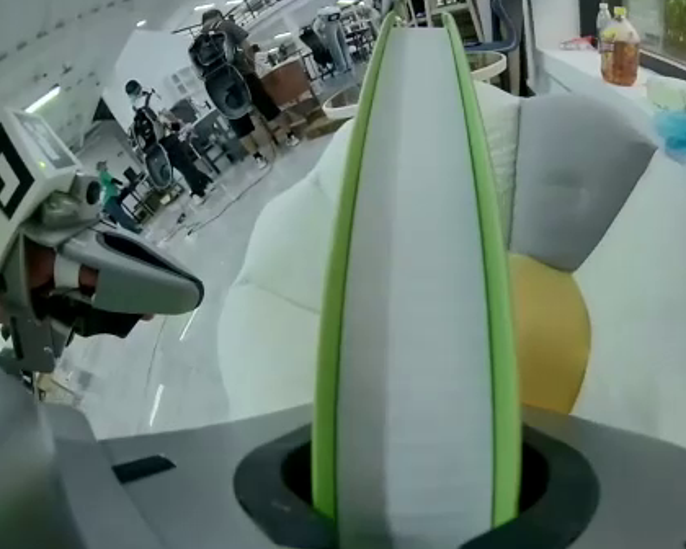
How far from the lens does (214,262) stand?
5.174 feet

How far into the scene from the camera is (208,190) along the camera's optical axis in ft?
9.61

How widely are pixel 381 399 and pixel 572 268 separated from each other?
441 millimetres

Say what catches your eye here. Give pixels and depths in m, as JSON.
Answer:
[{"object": "thin green-covered book", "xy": [415, 260], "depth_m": 0.056}]

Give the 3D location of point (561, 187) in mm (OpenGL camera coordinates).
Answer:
(338, 145, -281)

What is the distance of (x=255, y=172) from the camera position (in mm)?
2427

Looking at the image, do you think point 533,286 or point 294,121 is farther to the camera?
point 294,121

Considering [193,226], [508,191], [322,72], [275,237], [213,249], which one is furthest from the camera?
[322,72]

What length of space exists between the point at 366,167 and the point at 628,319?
1.146 ft

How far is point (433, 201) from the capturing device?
59mm

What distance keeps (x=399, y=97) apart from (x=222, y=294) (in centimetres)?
137.1

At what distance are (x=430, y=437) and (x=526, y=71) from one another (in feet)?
6.13

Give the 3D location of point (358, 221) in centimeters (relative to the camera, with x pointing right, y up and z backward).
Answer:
(0.4, 1.3, -6.2)

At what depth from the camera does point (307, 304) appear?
47.9 cm

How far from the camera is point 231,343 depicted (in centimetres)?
44.1

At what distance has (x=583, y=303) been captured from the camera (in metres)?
0.25

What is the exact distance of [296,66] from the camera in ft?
7.11

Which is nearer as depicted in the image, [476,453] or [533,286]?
[476,453]
